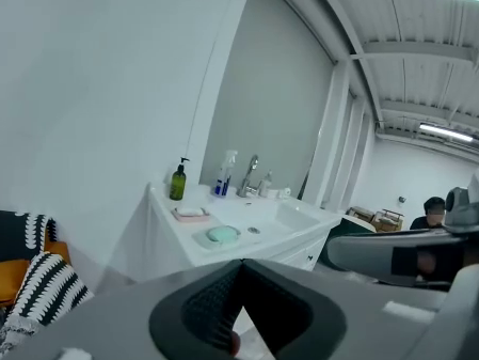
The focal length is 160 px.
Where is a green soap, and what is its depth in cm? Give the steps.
Location: (223, 234)
Edge pixels: (207, 235), (237, 235)
Span in the image = 237 - 207 = 30 px
True span ≈ 8.7 cm
Distance = focal length × true span / span in the image = 160 × 8.7 / 30 = 46.4 cm
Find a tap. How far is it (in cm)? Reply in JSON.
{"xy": [244, 188], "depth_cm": 92.3}
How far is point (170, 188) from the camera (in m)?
0.676
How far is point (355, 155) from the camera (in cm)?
324.4
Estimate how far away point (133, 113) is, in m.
0.530
